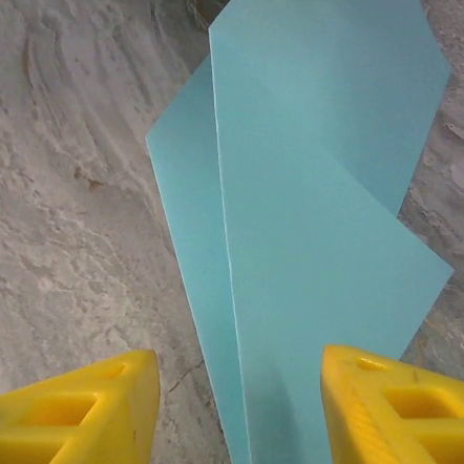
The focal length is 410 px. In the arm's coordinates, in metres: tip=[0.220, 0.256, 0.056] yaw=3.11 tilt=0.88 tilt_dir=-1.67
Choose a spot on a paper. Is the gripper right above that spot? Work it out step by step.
Paper: at (334, 123)
Where the gripper would land: (230, 376)
Error right in the picture ≈ 0.040 m
Error up in the picture ≈ 0.091 m
Picture right, in the arm's axes = (cos(yaw), sin(yaw)) = (cos(3.11), sin(3.11)) = (-1.000, 0.032)
Picture up, in the arm's axes = (-sin(yaw), cos(yaw)) = (-0.032, -1.000)
Move = error right * picture right + error up * picture up = 0.040 * (-1.000, 0.032) + 0.091 * (-0.032, -1.000) = (-0.043, -0.090) m
Target = tip + move = (0.220, 0.256) + (-0.043, -0.090) = (0.177, 0.166) m
Length of the move = sqrt((-0.043)^2 + (-0.090)^2) = 0.100 m
Lined up (within 0.02 m)? 0.100 >= 0.02, so no
